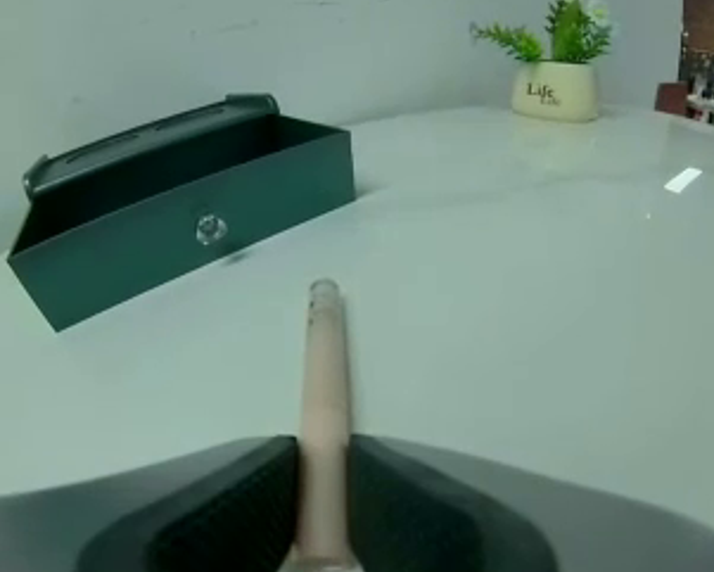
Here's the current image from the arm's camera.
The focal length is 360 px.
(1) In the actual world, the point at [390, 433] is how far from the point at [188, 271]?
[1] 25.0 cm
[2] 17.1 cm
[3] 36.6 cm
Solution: [2]
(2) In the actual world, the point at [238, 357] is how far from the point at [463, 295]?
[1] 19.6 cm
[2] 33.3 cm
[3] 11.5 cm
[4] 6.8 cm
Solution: [3]
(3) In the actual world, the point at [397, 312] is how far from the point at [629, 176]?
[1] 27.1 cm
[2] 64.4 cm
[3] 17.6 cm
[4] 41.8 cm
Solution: [1]
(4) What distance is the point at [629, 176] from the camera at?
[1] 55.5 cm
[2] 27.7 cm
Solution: [2]
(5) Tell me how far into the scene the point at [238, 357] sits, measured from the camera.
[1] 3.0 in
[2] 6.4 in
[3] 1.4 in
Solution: [2]
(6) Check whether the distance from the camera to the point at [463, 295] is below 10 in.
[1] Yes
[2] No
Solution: [1]
